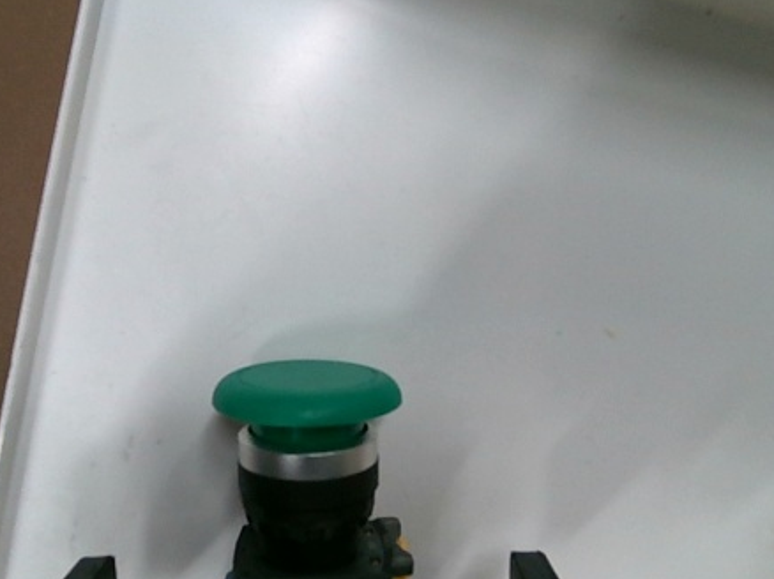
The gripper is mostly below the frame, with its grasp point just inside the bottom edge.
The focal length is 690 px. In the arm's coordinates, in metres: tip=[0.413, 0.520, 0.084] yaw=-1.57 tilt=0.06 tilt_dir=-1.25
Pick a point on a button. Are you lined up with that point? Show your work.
Button: pixel (306, 548)
Going straight down, the gripper lands at: (314, 569)
Error right in the picture ~ -0.002 m
Error up in the picture ~ 0.005 m
Picture right, in the arm's axes = (cos(yaw), sin(yaw)) = (cos(-1.57), sin(-1.57)) = (0.001, -1.000)
Picture up, in the arm's axes = (-sin(yaw), cos(yaw)) = (1.000, 0.001)
Move = error right * picture right + error up * picture up = -0.002 * (0.001, -1.000) + 0.005 * (1.000, 0.001) = (0.005, 0.002) m
Goal = tip + move = (0.413, 0.520) + (0.005, 0.002) = (0.418, 0.522) m
Length of the move = sqrt(0.005**2 + 0.002**2) = 0.005 m
Lined up (within 0.02 m)? 0.005 < 0.02, so yes
